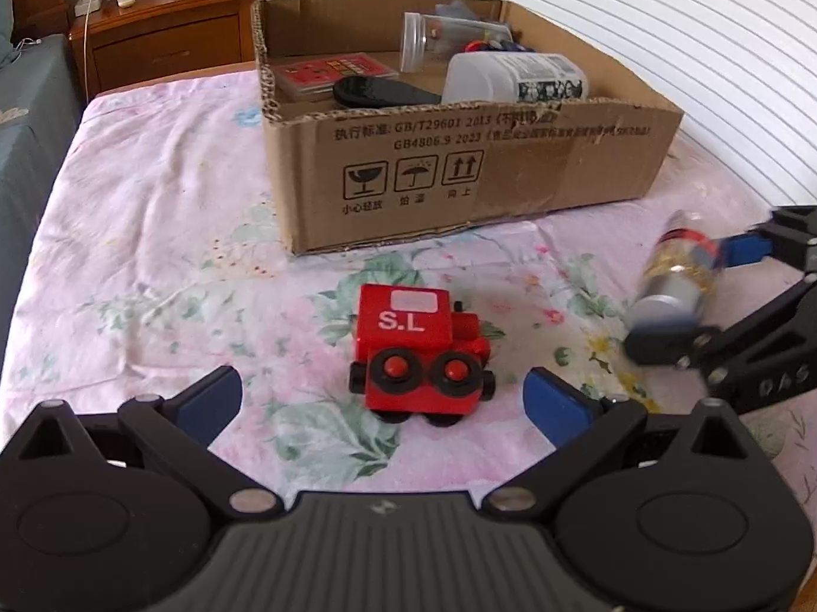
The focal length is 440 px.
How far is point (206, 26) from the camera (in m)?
0.891
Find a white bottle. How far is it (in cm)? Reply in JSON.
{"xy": [484, 75], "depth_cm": 21.4}
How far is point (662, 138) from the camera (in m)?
0.230
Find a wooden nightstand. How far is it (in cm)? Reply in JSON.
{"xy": [172, 32], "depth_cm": 85.5}
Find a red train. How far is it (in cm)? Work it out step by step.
Pixel: (422, 353)
Edge pixels: (419, 413), (429, 289)
Apparent size = sqrt((429 - 419)**2 + (413 - 289)**2) = 124 px
True size ~ 4.8 cm
Distance = focal length * true size / apparent size = 440 * 4.8 / 124 = 17.0 cm
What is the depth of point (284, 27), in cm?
33.9
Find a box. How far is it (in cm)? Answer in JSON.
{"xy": [356, 177], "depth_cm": 18.9}
